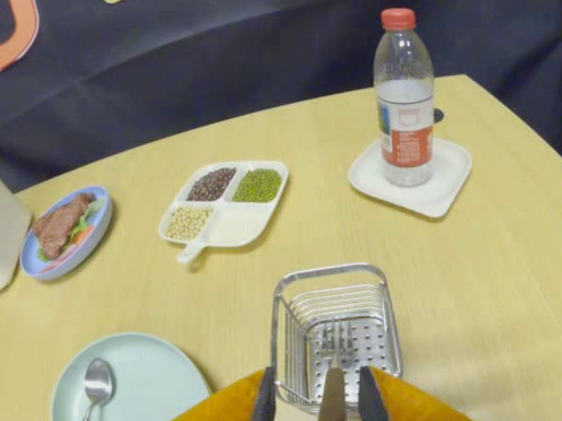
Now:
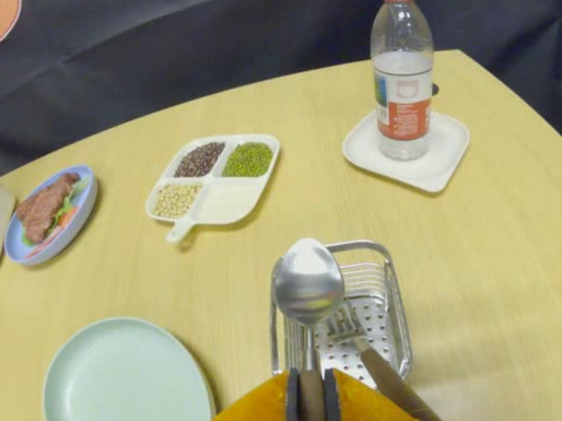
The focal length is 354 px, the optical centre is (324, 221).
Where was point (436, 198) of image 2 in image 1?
[438, 223]
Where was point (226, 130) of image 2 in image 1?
[238, 156]
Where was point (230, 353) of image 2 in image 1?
[234, 368]
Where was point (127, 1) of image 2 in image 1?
[142, 24]
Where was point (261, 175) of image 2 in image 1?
[270, 200]
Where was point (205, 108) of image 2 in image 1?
[217, 134]
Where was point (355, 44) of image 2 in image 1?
[362, 71]
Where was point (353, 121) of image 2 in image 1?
[359, 149]
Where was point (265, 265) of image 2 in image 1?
[270, 286]
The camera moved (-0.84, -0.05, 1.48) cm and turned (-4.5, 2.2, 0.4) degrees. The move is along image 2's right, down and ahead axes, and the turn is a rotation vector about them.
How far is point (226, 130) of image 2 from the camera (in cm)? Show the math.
Same point in image 1: (238, 156)
Lens distortion: too large to triangulate
Depth ≈ 51.5 cm
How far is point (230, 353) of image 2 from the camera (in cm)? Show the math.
Same point in image 1: (234, 368)
Lens distortion: too large to triangulate
Depth ≈ 27.3 cm
